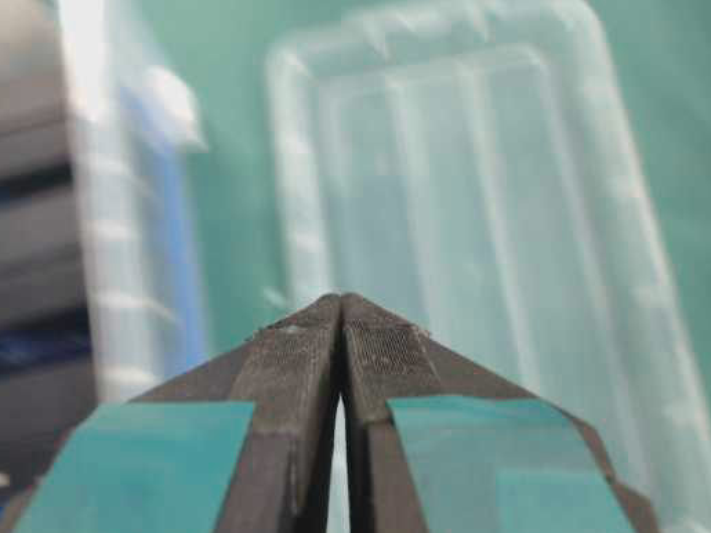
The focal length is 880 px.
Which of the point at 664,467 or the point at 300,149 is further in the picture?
the point at 300,149

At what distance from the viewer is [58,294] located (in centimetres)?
39.2

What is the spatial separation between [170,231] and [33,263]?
8.8 centimetres

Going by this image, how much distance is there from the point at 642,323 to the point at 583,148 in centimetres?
10.9

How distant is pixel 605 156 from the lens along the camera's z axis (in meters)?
0.50

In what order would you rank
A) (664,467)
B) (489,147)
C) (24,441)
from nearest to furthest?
(24,441) < (664,467) < (489,147)

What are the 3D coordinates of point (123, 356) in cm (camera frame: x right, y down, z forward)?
(-8.8, 3.4, 32.9)

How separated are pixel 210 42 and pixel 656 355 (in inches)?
13.03

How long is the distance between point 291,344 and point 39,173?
0.34 metres

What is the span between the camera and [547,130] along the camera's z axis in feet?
1.68

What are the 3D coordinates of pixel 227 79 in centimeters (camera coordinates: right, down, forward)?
(-8.1, -11.8, 55.4)

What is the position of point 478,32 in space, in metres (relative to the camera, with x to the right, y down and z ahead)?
(0.075, -0.143, 0.540)

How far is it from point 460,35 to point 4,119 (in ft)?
0.88

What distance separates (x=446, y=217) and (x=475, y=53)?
109mm

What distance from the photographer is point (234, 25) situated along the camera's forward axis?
1.859 feet

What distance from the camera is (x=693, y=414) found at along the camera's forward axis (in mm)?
443

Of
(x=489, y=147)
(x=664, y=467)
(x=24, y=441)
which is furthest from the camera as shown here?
(x=489, y=147)

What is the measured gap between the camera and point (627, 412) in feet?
1.48

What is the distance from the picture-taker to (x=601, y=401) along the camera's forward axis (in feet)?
1.49

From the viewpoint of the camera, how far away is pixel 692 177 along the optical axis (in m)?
0.50

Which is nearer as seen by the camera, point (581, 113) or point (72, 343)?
point (72, 343)

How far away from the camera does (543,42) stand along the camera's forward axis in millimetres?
536
